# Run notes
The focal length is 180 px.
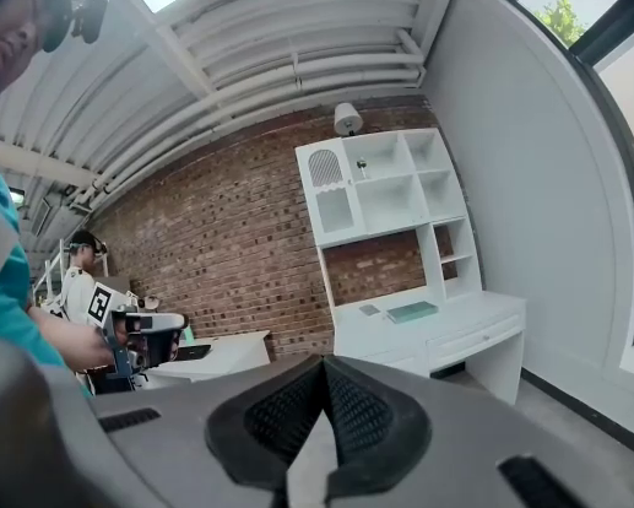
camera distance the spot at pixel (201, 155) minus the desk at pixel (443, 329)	0.9 meters
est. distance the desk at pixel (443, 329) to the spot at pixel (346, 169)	1.0 meters
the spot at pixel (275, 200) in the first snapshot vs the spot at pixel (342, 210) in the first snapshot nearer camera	the spot at pixel (342, 210) in the first snapshot
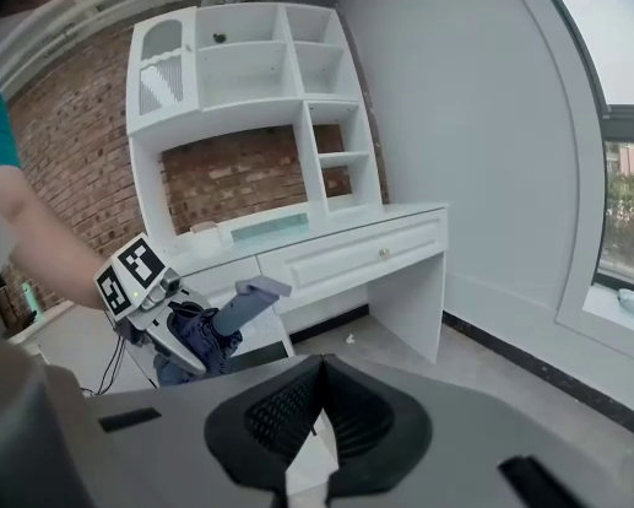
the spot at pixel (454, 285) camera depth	0.9 meters
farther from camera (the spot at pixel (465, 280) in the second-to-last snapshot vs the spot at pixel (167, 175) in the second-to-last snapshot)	the spot at pixel (167, 175) in the second-to-last snapshot
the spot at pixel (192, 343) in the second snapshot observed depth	0.2 meters
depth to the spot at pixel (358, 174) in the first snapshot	1.3 meters
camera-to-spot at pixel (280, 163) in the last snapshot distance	1.0 meters
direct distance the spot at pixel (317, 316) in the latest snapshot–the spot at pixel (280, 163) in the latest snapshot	1.0 meters
